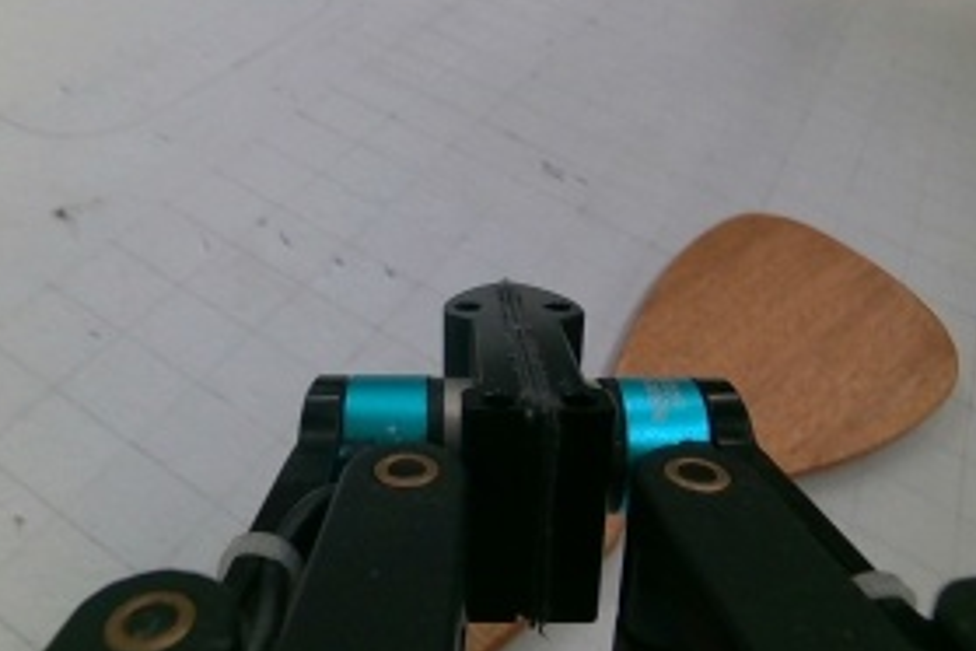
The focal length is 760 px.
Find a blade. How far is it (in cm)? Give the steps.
Position in the image: (795, 344)
Edge pixels: (666, 274), (925, 419)
Span in the image = sqrt((925 - 666)^2 + (419 - 274)^2) = 297 px
True span ≈ 7.5 cm
Depth = focal length * true span / span in the image = 760 * 7.5 / 297 = 19.2 cm
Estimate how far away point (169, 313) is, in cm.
18.7
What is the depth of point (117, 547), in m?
0.148
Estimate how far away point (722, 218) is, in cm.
24.6
